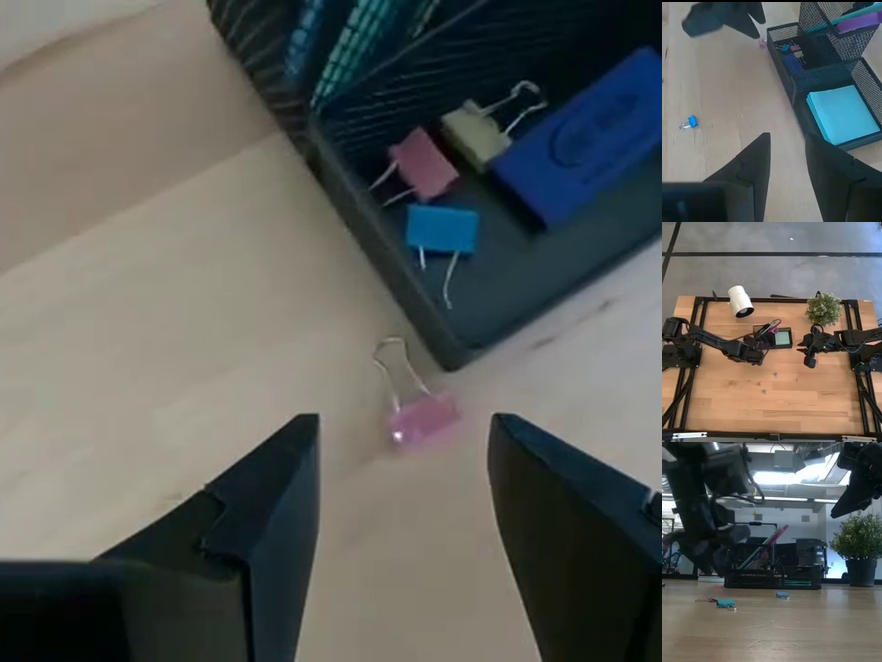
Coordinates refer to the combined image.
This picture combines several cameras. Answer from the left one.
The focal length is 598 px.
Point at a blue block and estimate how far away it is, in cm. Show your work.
Location: (596, 127)
Edge pixels: (570, 100), (627, 172)
Size in the image = sqrt((627 - 570)^2 + (172 - 100)^2) = 92 px
True size: about 2.2 cm
Distance = focal length * true size / size in the image = 598 * 2.2 / 92 = 14.3 cm
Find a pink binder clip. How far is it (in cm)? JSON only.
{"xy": [420, 421], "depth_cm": 13.9}
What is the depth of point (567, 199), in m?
0.14
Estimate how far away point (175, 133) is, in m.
0.15
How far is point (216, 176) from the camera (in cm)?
14.9
